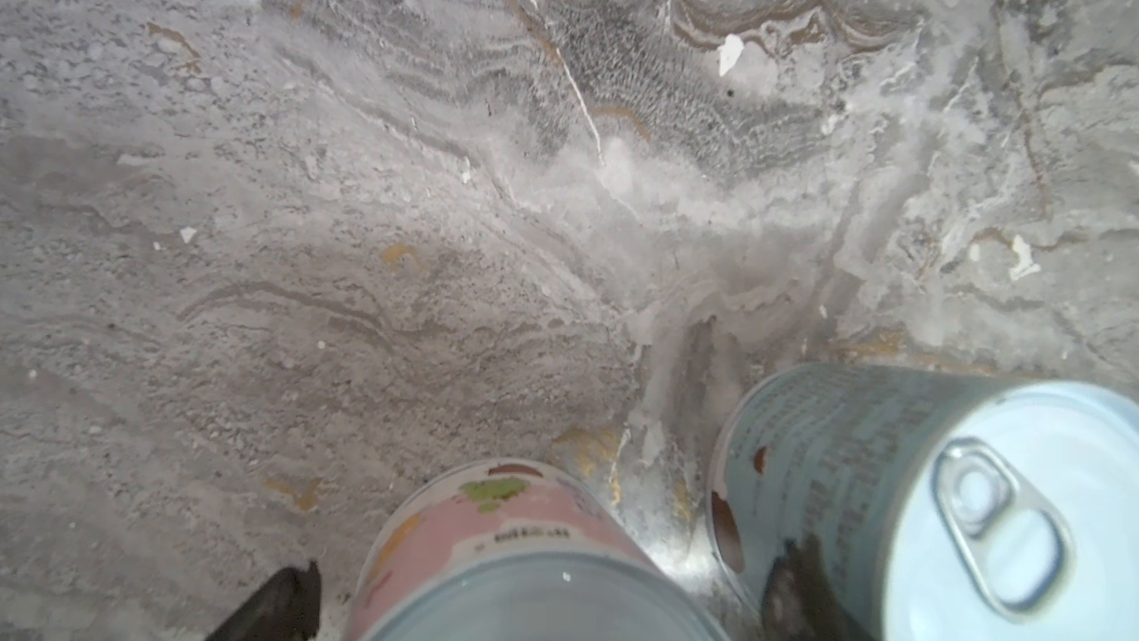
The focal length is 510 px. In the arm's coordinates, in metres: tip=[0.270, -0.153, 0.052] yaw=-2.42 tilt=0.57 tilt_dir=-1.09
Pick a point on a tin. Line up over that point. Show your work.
Tin: at (1012, 517)
Where the gripper would land: (529, 594)
Error right in the picture ≈ 0.085 m
Error up in the picture ≈ 0.013 m
Picture right, in the arm's axes = (cos(yaw), sin(yaw)) = (cos(-2.42), sin(-2.42)) = (-0.751, -0.661)
Picture up, in the arm's axes = (-sin(yaw), cos(yaw)) = (0.661, -0.751)
Move = error right × picture right + error up × picture up = 0.085 × (-0.751, -0.661) + 0.013 × (0.661, -0.751) = (-0.055, -0.066) m
New position = tip + move = (0.270, -0.153) + (-0.055, -0.066) = (0.215, -0.219) m
Length of the move = √((-0.055)² + (-0.066)²) = 0.086 m
Already lined up (within 0.02 m)? 0.086 ≥ 0.02, so no
